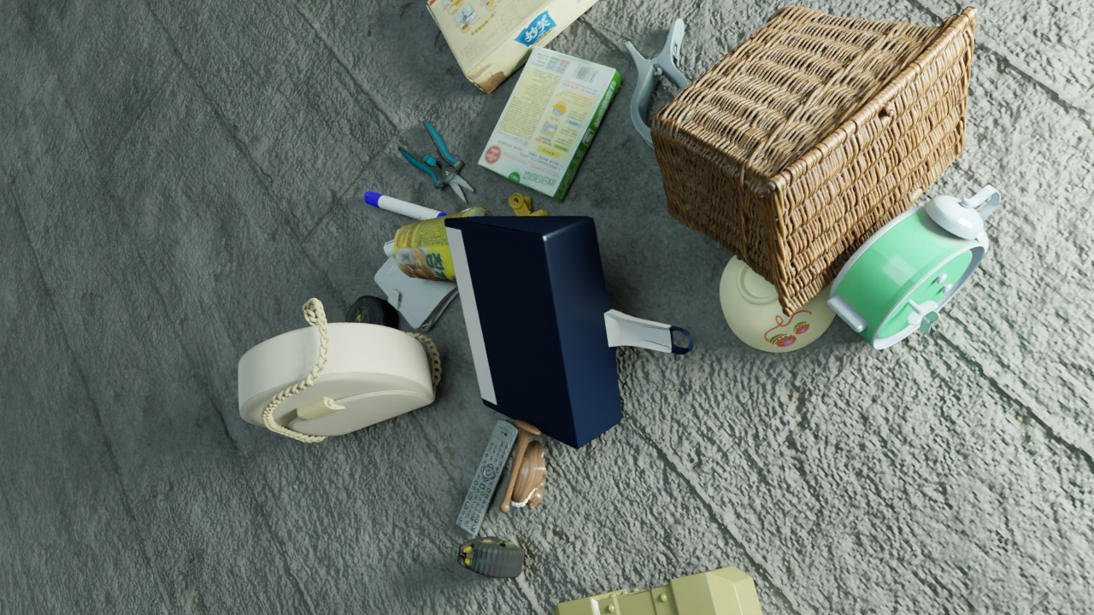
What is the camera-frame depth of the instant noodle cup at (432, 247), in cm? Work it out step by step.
Edges: (399, 267), (489, 212)
Physical span across the view ~ 12.9 cm
Span in the image = sqrt((489 - 399)**2 + (267 - 212)**2) = 105 px
Focal length ~ 780 px
Distance from the camera = focal length * physical span / span in the image = 780 * 12.9 / 105 = 95.8 cm
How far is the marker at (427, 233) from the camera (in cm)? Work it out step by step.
Edges: (394, 237), (480, 215)
Physical span across the view ~ 11.6 cm
Span in the image = sqrt((480 - 394)**2 + (237 - 215)**2) = 89 px
Distance from the camera = focal length * physical span / span in the image = 780 * 11.6 / 89 = 101.7 cm
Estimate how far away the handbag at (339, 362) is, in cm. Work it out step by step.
Edges: (237, 370), (442, 370)
Physical span across the view ~ 24.4 cm
Span in the image = 442 - 237 = 205 px
Distance from the camera = focal length * physical span / span in the image = 780 * 24.4 / 205 = 92.8 cm
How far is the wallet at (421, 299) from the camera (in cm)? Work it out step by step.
Edges: (381, 266), (443, 312)
Physical span across the view ~ 10.1 cm
Span in the image = sqrt((443 - 381)**2 + (312 - 266)**2) = 77 px
Distance from the camera = focal length * physical span / span in the image = 780 * 10.1 / 77 = 102.3 cm
